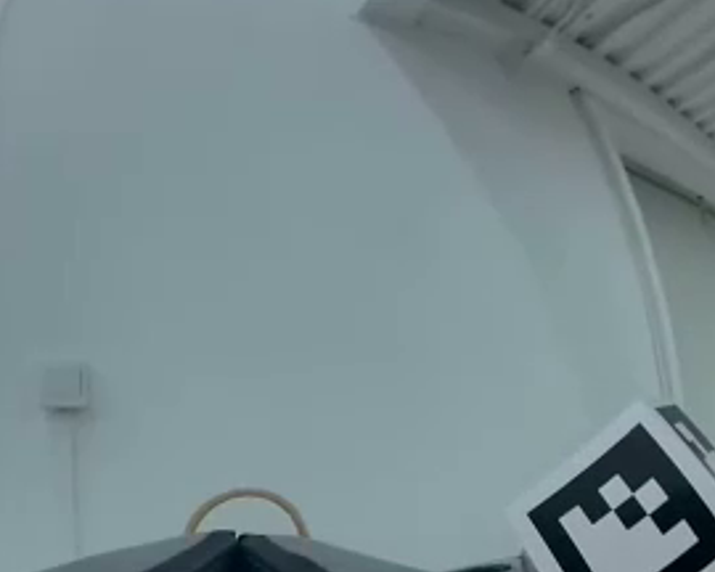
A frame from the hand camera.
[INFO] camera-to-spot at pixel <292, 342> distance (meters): 0.79
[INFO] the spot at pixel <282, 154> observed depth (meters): 0.93
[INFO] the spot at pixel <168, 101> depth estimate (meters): 0.85
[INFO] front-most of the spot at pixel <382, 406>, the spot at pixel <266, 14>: spot at pixel <382, 406>
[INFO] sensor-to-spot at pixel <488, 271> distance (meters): 1.12
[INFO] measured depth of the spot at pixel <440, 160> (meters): 1.17
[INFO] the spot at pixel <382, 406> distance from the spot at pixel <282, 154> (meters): 0.62
